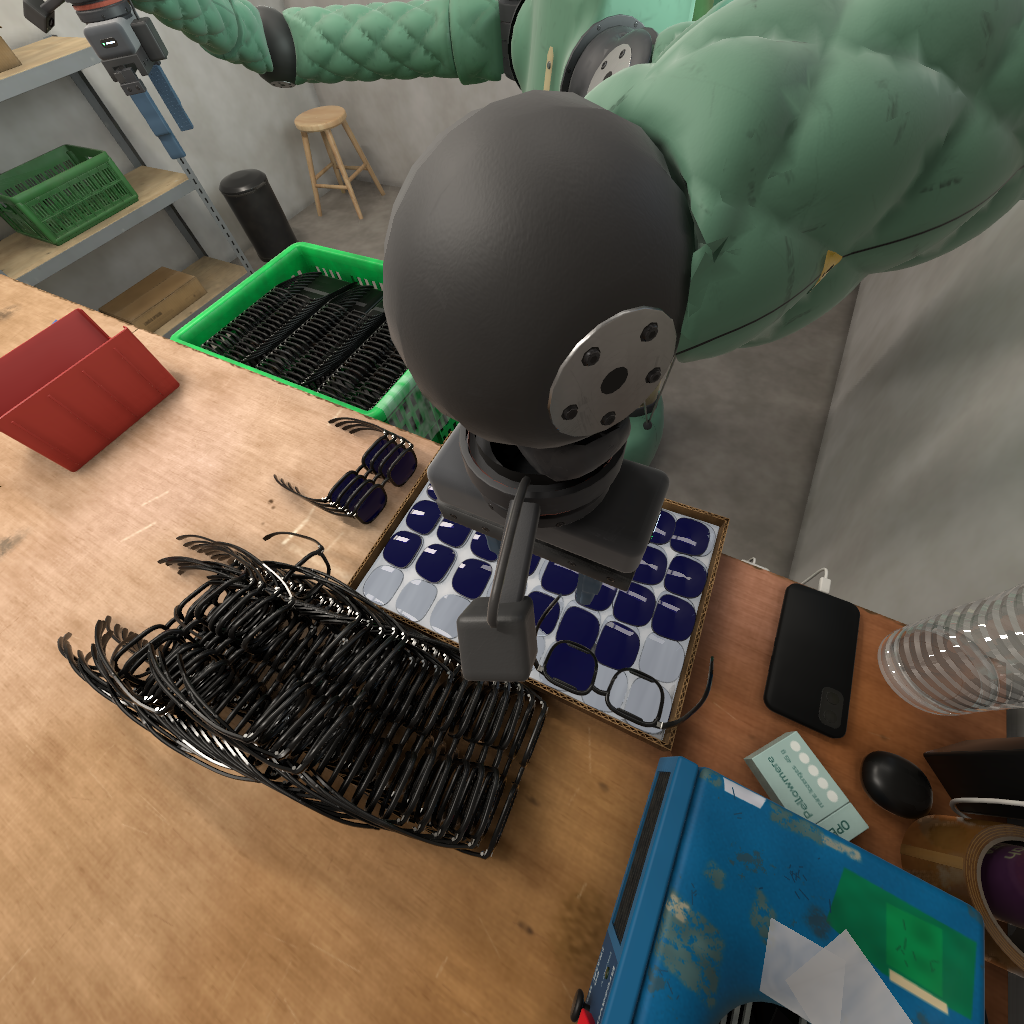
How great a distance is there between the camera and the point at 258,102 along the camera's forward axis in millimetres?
2369

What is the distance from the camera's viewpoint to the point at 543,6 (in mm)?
665

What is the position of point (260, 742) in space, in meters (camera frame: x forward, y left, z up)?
(0.361, 0.214, -0.196)

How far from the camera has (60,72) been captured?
1489 millimetres

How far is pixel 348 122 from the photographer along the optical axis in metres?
2.662

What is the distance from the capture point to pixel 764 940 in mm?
289

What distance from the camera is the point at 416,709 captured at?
0.451 metres

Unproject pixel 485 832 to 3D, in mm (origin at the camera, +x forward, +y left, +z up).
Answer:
(409, 25, -308)

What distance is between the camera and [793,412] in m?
1.587

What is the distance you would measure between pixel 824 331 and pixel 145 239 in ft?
10.702

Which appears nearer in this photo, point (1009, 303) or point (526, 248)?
point (526, 248)

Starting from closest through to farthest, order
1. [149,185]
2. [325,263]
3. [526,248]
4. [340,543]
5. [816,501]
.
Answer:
[526,248] → [340,543] → [325,263] → [816,501] → [149,185]

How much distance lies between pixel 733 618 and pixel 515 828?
12.91 inches

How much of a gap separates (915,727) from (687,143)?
582 millimetres

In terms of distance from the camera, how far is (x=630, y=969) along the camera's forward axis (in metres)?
0.289

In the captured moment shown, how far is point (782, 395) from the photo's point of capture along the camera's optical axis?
5.360ft

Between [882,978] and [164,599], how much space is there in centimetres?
79.9

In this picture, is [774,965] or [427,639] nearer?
[774,965]

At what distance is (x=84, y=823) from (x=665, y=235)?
0.723 m

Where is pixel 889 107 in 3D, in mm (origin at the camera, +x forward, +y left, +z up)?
(93, -83, 89)

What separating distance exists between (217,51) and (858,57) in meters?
1.179

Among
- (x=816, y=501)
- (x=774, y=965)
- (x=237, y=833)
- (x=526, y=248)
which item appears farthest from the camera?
(x=816, y=501)

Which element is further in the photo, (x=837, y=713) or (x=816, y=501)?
(x=816, y=501)
